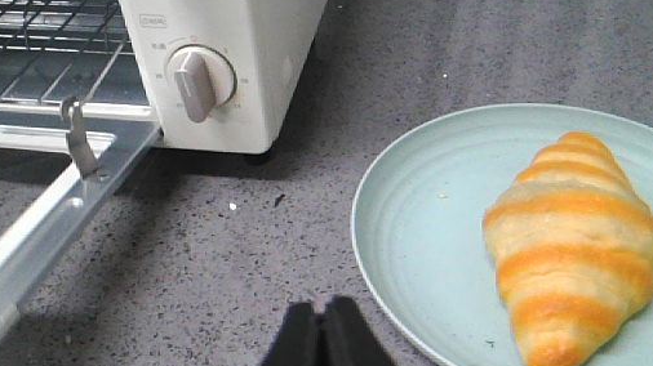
1. Give me the side offset to the bread, measured from the fingertips. A rough figure will do.
11 cm right
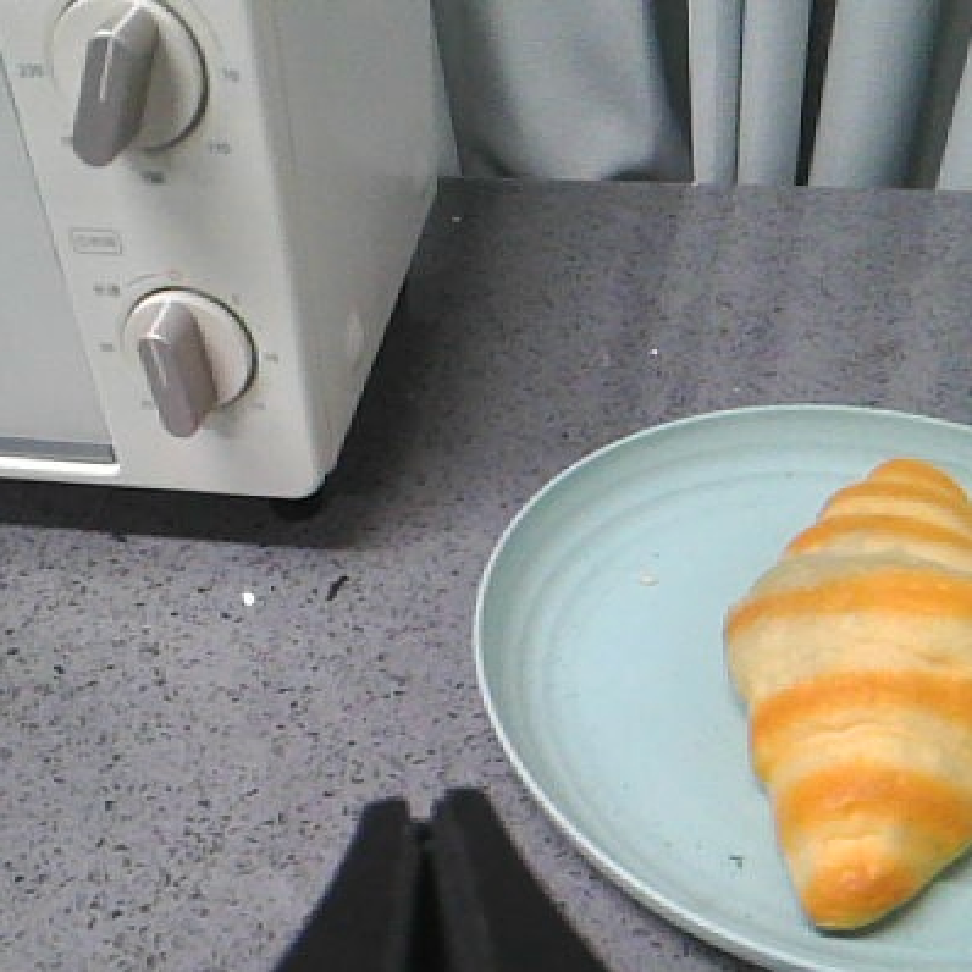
2. Give me the side offset to the bread, measured from the fingertips. A rough figure will do.
11 cm right
